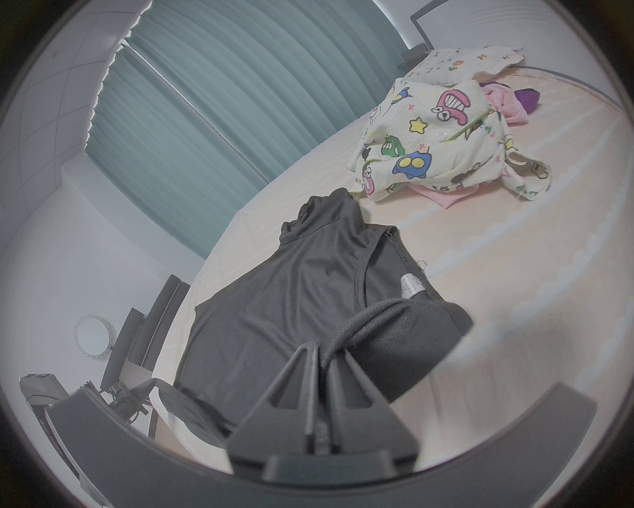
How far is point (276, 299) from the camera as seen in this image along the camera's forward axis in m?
0.264

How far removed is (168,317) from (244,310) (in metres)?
2.189

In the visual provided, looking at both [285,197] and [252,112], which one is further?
[252,112]

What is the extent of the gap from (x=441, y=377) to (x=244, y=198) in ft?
6.316

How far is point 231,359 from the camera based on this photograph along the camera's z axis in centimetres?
24.0

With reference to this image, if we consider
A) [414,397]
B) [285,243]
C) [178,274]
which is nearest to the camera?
[414,397]

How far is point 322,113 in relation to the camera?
1141 mm

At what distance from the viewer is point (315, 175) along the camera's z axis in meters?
0.568

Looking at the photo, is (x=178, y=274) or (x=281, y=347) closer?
(x=281, y=347)

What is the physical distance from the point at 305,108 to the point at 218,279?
4.574ft

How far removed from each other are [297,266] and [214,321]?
27.5cm

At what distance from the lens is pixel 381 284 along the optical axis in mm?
170

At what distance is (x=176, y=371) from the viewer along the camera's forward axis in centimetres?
32.2

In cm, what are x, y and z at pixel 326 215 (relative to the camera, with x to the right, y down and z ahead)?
(1.7, -7.2, 31.1)

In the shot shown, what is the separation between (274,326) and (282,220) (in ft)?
1.066

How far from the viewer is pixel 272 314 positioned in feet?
0.814

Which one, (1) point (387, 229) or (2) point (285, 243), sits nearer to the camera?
(1) point (387, 229)

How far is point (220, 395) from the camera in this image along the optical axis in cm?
19.6

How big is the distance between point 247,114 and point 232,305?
1.541 metres

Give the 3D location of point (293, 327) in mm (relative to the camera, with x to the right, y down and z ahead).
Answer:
(-30, 93, 206)

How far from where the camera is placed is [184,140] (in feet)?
3.914

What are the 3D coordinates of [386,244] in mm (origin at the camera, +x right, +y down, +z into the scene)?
(80, -12, 188)

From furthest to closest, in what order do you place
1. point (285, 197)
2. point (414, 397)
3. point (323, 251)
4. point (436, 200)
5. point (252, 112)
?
point (252, 112), point (285, 197), point (323, 251), point (436, 200), point (414, 397)
